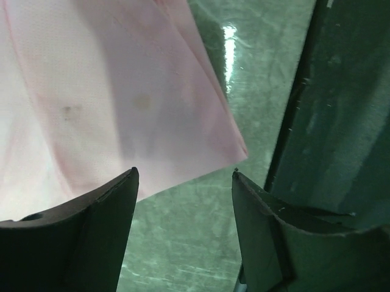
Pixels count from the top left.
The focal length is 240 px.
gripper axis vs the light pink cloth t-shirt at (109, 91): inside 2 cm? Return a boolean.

False

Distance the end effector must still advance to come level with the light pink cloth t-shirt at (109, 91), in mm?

Approximately 32 mm

